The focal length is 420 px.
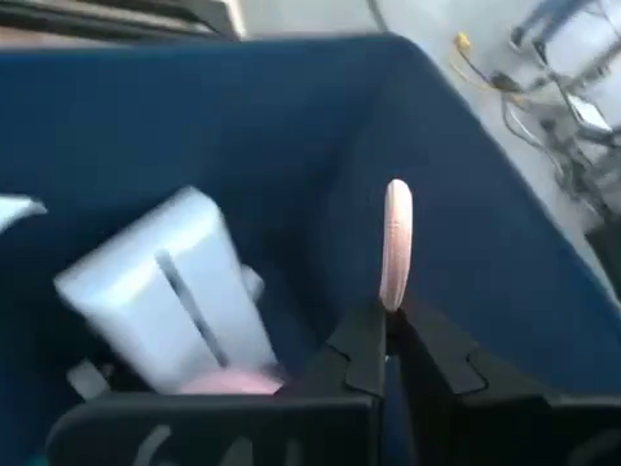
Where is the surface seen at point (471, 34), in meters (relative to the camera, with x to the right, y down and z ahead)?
(1.059, -1.305, 2.665)

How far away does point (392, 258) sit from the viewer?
92 mm

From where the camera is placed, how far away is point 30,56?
153mm

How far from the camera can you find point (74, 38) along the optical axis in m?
0.470

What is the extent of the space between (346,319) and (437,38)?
2.752 metres

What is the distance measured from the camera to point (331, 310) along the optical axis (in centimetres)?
37.5

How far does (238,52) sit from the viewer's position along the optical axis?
0.631 feet

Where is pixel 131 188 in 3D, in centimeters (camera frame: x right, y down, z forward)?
(-9.5, -2.4, 23.2)

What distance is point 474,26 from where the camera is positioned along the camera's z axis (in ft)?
8.951

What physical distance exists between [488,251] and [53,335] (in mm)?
295

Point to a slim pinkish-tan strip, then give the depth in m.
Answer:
[397,240], 0.090 m

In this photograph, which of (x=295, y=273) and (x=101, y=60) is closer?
(x=101, y=60)

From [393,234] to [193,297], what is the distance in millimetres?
186

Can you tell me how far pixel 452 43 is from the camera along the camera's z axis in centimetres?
250.6

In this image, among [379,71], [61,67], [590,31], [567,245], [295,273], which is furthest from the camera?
[590,31]

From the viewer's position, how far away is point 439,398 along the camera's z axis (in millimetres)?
64

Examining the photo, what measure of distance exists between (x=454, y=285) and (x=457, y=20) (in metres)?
2.917

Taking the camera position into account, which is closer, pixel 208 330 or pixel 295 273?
pixel 208 330

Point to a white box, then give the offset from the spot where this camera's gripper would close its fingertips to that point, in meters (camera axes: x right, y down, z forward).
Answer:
(171, 304), offset (-0.097, 0.021, 0.132)
